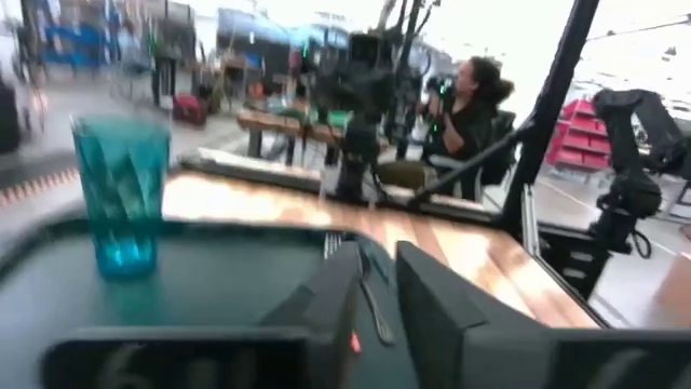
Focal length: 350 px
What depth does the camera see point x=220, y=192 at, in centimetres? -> 66.1
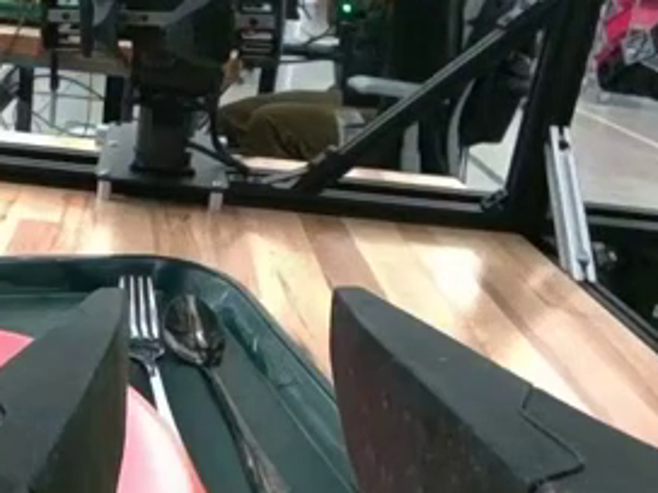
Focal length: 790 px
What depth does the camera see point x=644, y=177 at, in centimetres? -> 396.0
